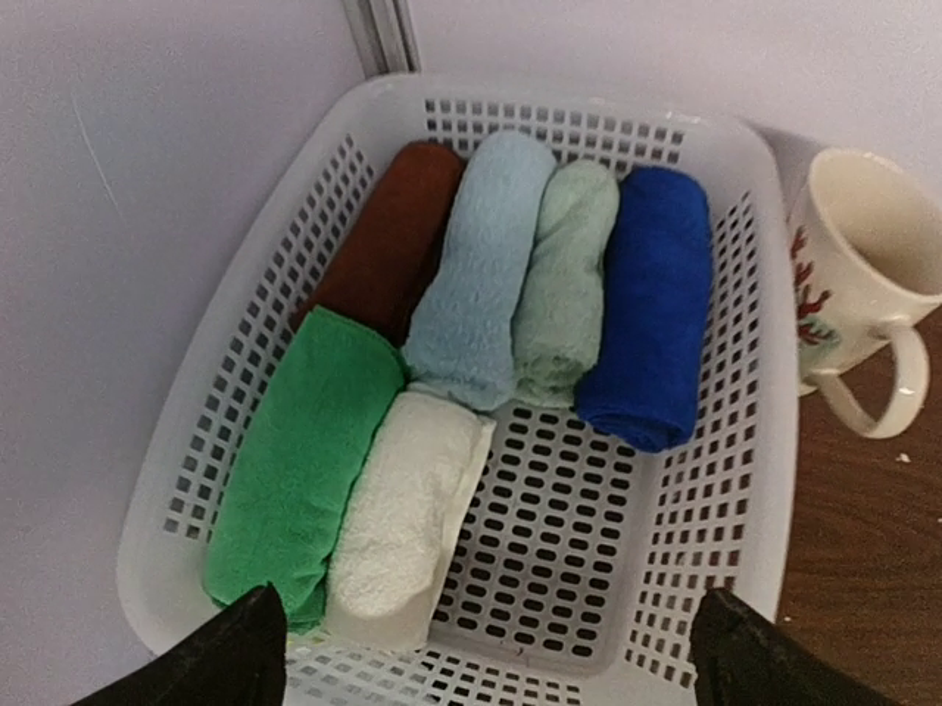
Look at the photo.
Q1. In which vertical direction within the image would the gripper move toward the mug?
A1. up

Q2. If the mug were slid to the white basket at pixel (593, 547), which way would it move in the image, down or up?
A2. down

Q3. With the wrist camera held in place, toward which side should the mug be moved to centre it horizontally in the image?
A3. left

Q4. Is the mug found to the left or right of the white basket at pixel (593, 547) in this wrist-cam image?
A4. right

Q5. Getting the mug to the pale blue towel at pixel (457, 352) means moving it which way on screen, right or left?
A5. left

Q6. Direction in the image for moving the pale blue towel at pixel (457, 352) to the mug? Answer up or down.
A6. up

